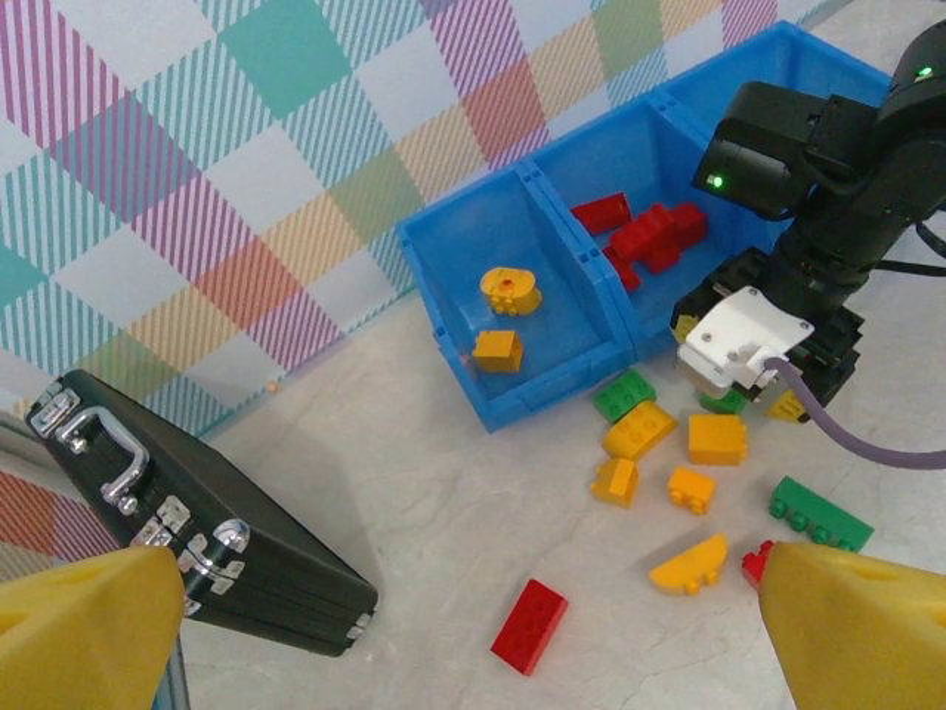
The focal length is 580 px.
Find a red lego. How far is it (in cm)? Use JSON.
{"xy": [526, 632], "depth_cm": 44.3}
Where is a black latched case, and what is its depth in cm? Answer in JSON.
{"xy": [260, 577], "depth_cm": 38.1}
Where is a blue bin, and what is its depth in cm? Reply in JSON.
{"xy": [464, 222], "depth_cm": 63.3}
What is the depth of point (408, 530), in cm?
55.4
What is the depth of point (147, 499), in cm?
39.0
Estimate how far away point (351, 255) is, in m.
0.686
